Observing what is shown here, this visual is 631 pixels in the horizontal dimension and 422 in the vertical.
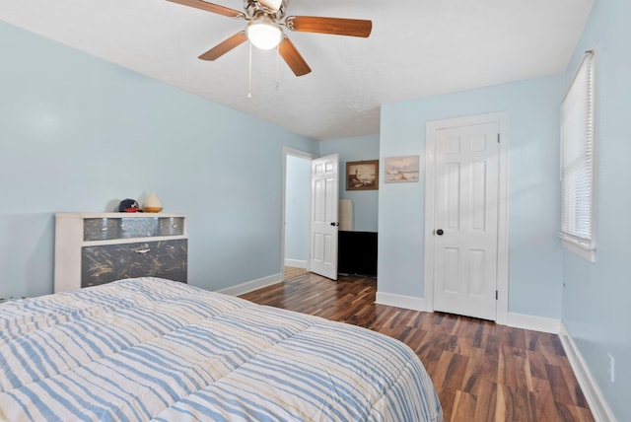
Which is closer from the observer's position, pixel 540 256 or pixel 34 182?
pixel 34 182

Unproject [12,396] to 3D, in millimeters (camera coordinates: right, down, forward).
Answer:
(-697, 427, 696)

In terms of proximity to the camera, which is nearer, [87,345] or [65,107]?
[87,345]

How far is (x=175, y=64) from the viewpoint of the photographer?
9.14 feet

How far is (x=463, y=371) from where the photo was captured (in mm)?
2166

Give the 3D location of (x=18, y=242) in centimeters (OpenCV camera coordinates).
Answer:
(-221, 23, 225)

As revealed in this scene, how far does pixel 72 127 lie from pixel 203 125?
133cm

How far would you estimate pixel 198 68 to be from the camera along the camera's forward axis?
2861mm

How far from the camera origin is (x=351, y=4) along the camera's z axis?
6.36 ft

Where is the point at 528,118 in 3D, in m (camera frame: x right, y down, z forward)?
(2.12, -0.92, 3.01)

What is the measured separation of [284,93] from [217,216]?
5.54ft

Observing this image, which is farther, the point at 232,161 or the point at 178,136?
the point at 232,161

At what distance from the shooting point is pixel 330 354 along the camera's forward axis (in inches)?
36.3

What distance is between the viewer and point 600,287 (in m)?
1.74

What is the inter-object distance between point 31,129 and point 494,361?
13.0 ft

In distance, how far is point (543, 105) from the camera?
2.94 metres

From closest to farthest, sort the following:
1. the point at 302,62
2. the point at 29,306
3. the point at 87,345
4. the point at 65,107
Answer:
the point at 87,345, the point at 29,306, the point at 302,62, the point at 65,107

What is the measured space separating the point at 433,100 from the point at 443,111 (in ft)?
0.61

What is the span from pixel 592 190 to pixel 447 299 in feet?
6.31

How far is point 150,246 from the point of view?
8.71 feet

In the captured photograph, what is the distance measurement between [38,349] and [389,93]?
11.3ft

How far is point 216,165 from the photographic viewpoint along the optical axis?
377cm

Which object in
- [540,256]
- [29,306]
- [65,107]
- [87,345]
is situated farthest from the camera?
[540,256]
